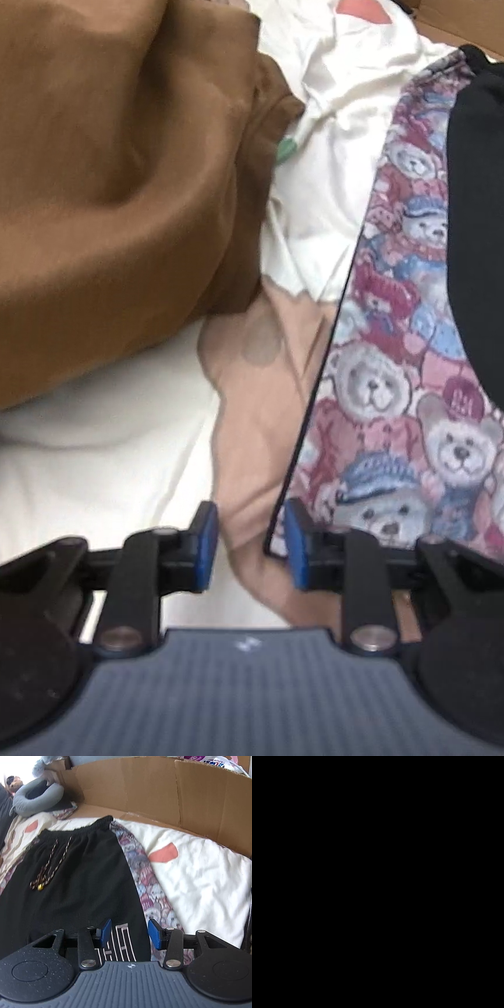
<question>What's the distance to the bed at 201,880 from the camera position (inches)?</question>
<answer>Approx. 10.6 inches.</answer>
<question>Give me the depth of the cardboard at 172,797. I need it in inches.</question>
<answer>Approx. 13.0 inches.</answer>
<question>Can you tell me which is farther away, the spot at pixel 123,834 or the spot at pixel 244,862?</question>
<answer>The spot at pixel 123,834.</answer>
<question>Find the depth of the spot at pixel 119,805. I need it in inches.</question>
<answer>Approx. 20.3 inches.</answer>
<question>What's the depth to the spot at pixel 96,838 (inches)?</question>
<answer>Approx. 15.2 inches.</answer>
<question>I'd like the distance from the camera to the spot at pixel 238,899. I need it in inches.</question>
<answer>Approx. 8.7 inches.</answer>
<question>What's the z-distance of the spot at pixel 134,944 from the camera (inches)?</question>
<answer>Approx. 8.8 inches.</answer>
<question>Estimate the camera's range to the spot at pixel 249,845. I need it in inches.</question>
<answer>Approx. 9.9 inches.</answer>
